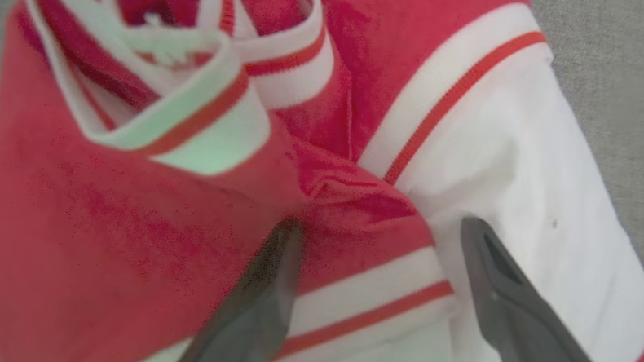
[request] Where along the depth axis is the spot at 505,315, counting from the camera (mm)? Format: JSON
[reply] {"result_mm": 73}
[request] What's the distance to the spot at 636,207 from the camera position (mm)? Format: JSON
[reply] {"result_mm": 179}
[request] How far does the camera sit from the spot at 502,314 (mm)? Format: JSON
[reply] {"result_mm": 73}
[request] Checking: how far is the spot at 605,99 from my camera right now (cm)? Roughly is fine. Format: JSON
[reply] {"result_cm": 19}
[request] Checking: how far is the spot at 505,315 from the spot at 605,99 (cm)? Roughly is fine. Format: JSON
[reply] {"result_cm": 18}
